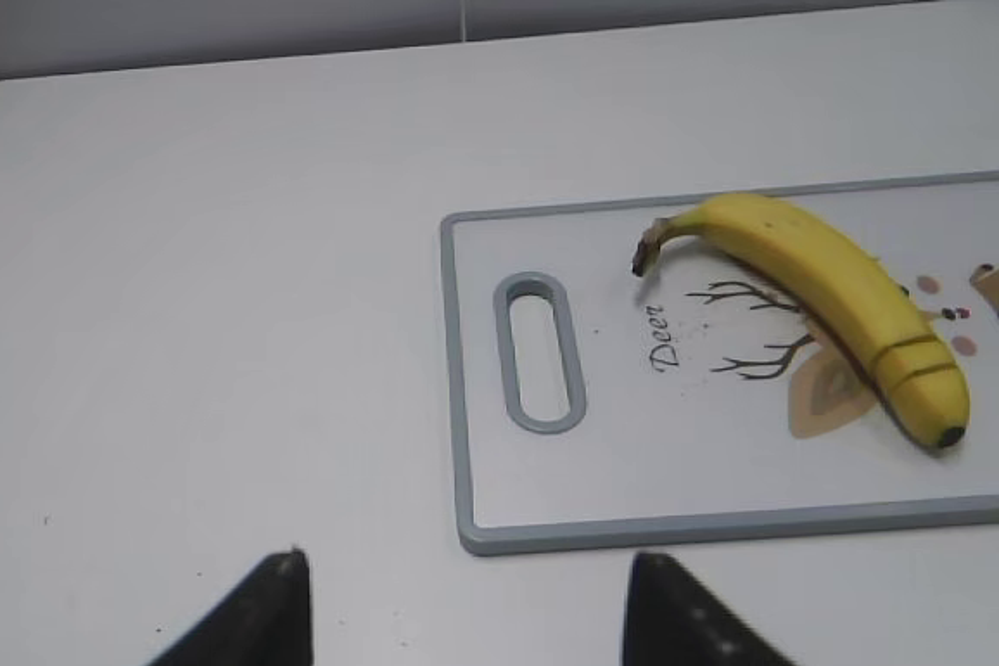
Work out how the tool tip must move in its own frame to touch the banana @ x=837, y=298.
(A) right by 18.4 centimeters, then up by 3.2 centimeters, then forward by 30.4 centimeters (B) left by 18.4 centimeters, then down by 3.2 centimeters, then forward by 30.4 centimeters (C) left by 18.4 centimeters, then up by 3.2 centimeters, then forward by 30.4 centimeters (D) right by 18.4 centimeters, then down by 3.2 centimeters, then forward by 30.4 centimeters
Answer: (D) right by 18.4 centimeters, then down by 3.2 centimeters, then forward by 30.4 centimeters
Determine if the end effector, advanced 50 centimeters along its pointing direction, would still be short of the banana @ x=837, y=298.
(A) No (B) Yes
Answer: (A) No
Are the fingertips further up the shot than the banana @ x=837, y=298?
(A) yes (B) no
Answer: (B) no
